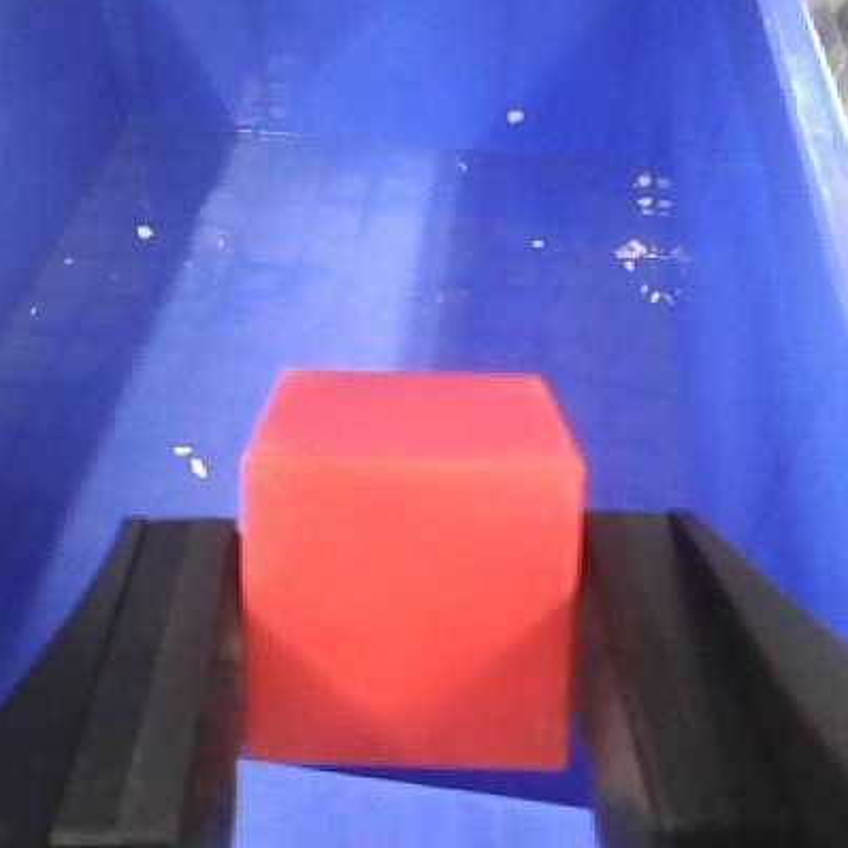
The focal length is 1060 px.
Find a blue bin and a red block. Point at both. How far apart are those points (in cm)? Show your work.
Blue bin: pixel (188, 113), depth ≈ 60.6 cm
Red block: pixel (416, 497), depth ≈ 10.3 cm
Gap in the image plane ≈ 17.6 cm
Depth gap = 60.6 − 10.3 = 50.3 cm
Distance = √(gap in the image plane² + depth gap²) = √(17.6² + 50.3²) = 53.3 cm
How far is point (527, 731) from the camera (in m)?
0.11
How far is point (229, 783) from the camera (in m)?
0.10
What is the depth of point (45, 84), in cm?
51.1
